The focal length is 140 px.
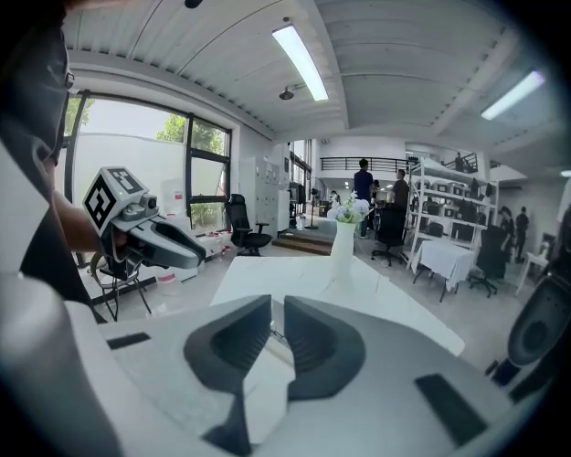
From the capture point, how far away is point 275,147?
3583 mm

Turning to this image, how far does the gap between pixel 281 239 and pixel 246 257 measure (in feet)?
8.705

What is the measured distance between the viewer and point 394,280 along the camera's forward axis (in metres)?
1.708

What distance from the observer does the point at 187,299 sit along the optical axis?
1.235m

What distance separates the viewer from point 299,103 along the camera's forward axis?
2.037 m

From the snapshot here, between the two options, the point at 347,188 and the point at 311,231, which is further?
the point at 347,188

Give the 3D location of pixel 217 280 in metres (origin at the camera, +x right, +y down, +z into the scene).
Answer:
(-0.916, 0.706, 1.679)

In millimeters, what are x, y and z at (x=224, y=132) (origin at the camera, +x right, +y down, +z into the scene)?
(-1267, -2040, 2378)

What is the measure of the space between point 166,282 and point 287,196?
10.161 ft

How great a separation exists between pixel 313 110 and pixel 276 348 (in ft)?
10.974

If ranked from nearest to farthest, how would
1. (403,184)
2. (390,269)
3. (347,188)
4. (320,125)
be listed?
(390,269) → (403,184) → (320,125) → (347,188)

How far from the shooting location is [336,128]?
2.566 meters

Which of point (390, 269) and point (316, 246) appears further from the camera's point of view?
point (316, 246)

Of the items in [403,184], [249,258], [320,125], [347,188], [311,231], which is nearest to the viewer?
[249,258]

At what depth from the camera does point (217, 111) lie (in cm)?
180.6

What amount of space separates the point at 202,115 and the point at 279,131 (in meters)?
2.046

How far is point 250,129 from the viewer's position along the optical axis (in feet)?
8.565

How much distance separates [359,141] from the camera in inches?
177.78

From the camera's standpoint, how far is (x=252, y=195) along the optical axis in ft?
8.202

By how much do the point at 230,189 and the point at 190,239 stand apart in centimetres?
287.5

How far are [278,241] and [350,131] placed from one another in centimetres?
300.6

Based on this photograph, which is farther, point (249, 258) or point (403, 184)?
point (403, 184)

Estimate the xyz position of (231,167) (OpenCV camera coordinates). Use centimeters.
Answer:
(-112.1, -128.1, 261.6)
